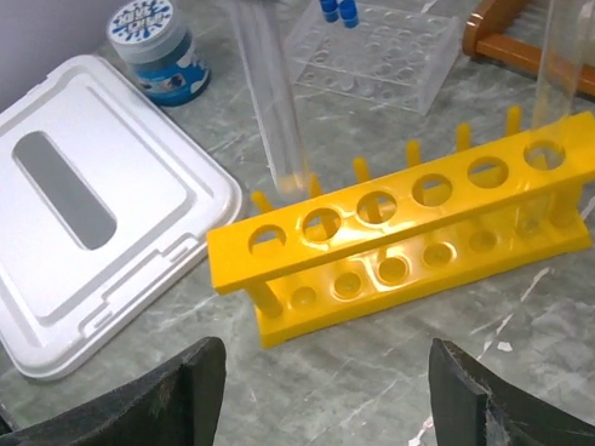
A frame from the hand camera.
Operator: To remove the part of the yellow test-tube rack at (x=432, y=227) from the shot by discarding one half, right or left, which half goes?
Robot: Right.
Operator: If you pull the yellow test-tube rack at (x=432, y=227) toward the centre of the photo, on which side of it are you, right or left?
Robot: Left.
